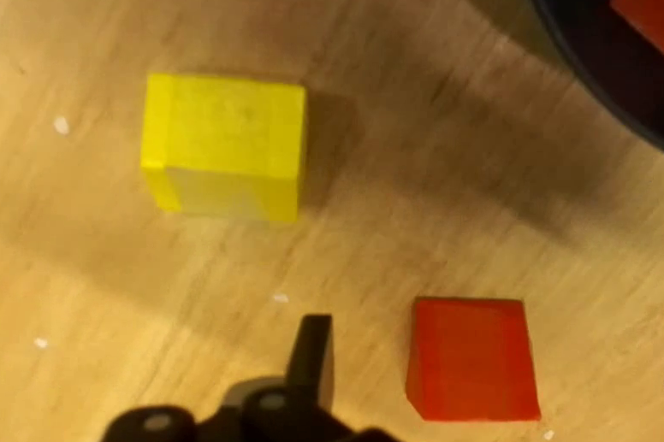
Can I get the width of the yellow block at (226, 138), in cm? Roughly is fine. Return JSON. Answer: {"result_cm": 4}
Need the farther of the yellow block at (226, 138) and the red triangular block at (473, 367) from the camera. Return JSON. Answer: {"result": "red triangular block"}
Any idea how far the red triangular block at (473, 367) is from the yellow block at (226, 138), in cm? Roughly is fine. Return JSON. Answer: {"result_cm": 11}
